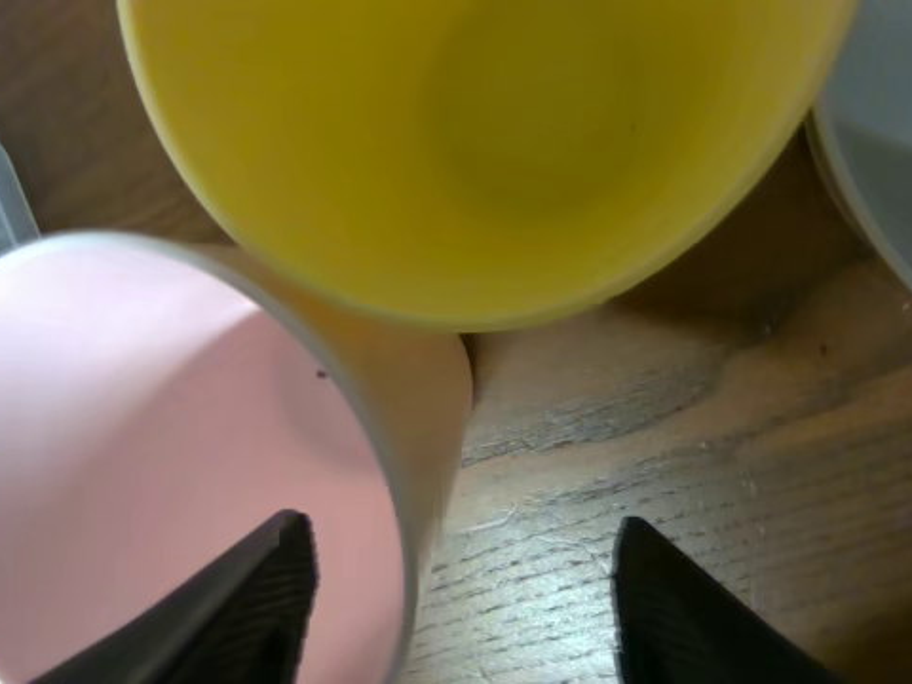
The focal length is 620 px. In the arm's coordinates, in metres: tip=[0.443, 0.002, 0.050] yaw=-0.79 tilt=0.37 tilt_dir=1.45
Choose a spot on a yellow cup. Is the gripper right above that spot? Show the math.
Yellow cup: pixel (464, 158)
Where the gripper would land: (514, 448)
Offset right in the image ≈ -0.012 m
Offset up in the image ≈ 0.070 m
Image right, in the arm's axes = (cos(yaw), sin(yaw)) = (cos(-0.79), sin(-0.79)) = (0.704, -0.710)
Image up, in the arm's axes = (-sin(yaw), cos(yaw)) = (0.710, 0.704)
Move = offset right × image right + offset up × image up = -0.012 × (0.704, -0.710) + 0.070 × (0.710, 0.704) = (0.041, 0.058) m
Target = tip + move = (0.443, 0.002) + (0.041, 0.058) = (0.484, 0.060) m
Distance to move = √(0.041² + 0.058²) = 0.071 m
Lined up (within 0.02 m)? 0.071 ≥ 0.02, so no
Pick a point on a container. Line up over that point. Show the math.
Container: pixel (151, 401)
Where the gripper would land: (514, 448)
Offset right in the image ≈ -0.068 m
Offset up in the image ≈ 0.018 m
Image right, in the arm's axes = (cos(yaw), sin(yaw)) = (cos(-0.79), sin(-0.79)) = (0.704, -0.710)
Image up, in the arm's axes = (-sin(yaw), cos(yaw)) = (0.710, 0.704)
Move = offset right × image right + offset up × image up = -0.068 × (0.704, -0.710) + 0.018 × (0.710, 0.704) = (-0.035, 0.061) m
Target = tip + move = (0.443, 0.002) + (-0.035, 0.061) = (0.408, 0.063) m
Distance to move = √((-0.035)² + 0.061²) = 0.070 m
Lined up before moving (within 0.02 m)? 0.070 ≥ 0.02, so no
